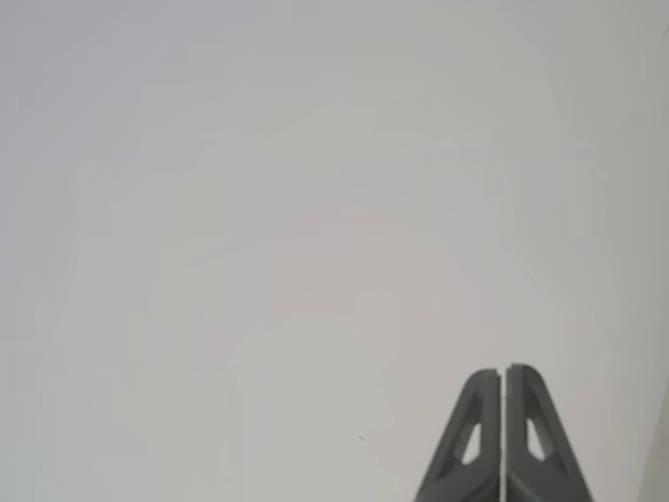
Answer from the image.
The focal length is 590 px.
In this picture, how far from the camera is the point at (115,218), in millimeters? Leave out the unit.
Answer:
661
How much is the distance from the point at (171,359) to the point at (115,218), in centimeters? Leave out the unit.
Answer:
17
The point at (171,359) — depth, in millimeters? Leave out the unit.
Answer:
724
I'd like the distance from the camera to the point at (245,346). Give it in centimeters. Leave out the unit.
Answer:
70
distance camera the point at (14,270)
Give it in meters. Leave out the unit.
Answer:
0.71
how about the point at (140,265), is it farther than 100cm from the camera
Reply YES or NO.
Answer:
NO
